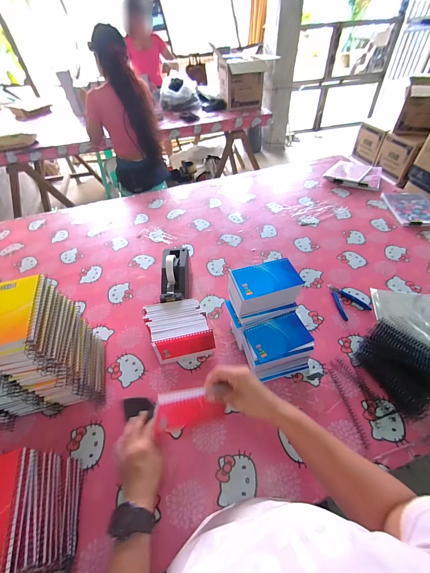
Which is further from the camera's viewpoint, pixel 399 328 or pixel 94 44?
pixel 94 44

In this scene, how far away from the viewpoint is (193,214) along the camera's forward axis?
1.04 m

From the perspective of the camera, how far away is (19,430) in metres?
0.54

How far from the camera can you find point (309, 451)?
1.162 ft

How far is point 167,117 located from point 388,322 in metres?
2.25

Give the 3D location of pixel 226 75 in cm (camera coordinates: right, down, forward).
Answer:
(8.5, -161.5, 192.4)

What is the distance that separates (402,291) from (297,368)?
0.41 meters

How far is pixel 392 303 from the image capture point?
68.9cm

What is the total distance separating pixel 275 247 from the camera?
2.907ft

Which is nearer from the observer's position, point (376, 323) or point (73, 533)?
point (73, 533)

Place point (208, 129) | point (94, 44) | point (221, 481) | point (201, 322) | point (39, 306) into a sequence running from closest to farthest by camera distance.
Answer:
1. point (39, 306)
2. point (221, 481)
3. point (201, 322)
4. point (94, 44)
5. point (208, 129)

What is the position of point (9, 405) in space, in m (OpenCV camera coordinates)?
(-0.428, 0.247, 0.524)

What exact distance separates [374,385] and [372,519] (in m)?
0.30

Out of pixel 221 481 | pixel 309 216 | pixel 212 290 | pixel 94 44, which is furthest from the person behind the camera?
pixel 94 44

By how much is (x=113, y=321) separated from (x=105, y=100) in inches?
52.86

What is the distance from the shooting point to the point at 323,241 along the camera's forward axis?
2.904 ft

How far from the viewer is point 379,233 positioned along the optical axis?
0.90 m

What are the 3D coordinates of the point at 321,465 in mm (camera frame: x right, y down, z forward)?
(146, 246, 345)

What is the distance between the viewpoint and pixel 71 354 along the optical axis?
460 millimetres

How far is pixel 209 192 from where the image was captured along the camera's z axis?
1.18 metres

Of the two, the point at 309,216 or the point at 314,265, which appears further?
the point at 309,216

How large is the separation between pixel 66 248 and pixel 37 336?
2.196 ft

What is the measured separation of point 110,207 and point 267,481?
3.681 ft
